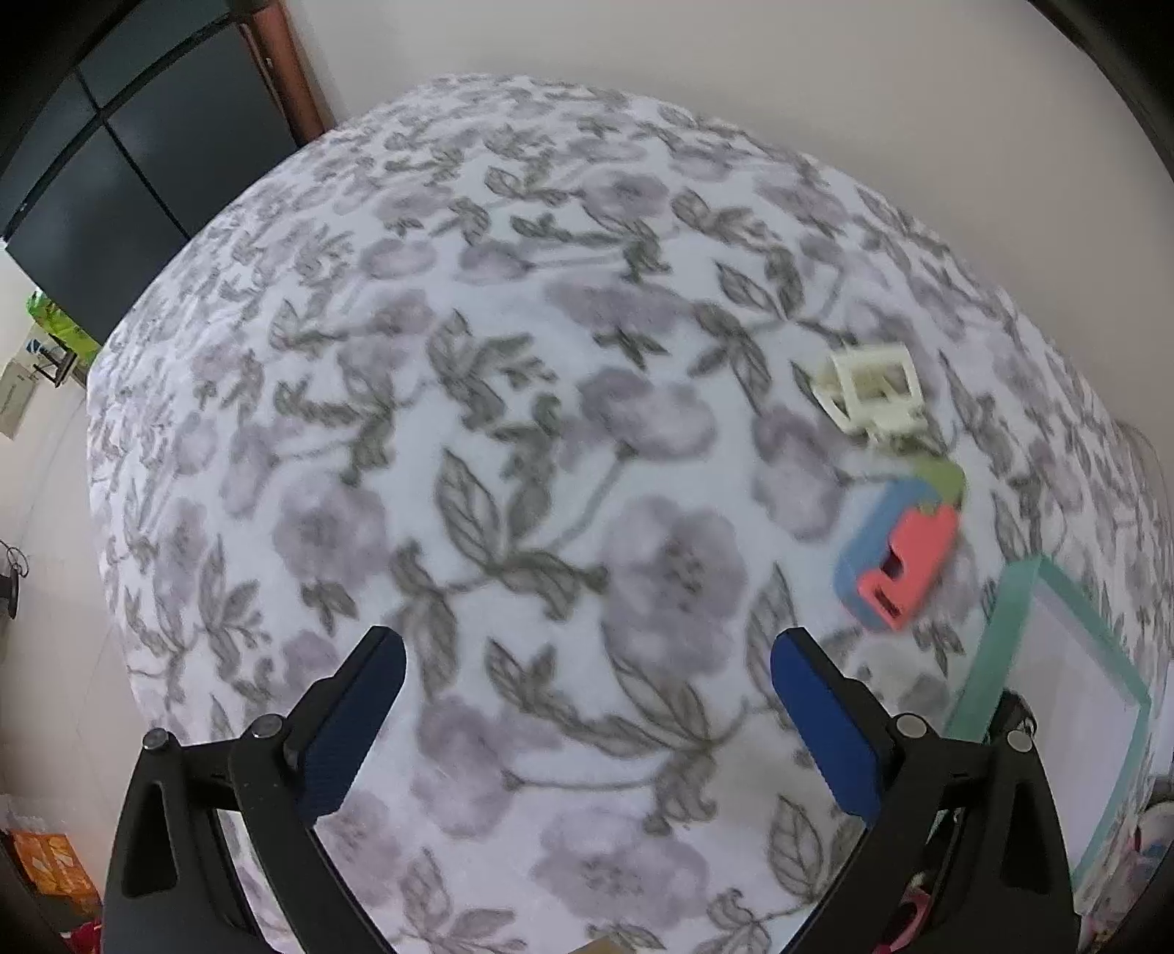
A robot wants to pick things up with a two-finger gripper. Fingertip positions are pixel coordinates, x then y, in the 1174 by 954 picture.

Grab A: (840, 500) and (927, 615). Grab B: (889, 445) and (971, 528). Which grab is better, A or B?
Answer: A

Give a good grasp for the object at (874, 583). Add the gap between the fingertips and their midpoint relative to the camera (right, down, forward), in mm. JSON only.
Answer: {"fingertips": [[863, 481], [944, 569]], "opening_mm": 63, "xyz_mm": [152, 10, 174]}

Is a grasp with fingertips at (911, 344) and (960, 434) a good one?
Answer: No

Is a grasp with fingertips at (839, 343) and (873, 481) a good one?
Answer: Yes

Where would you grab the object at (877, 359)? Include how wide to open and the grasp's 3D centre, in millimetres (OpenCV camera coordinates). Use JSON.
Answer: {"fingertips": [[819, 423], [927, 409]], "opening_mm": 77, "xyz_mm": [148, -45, 190]}

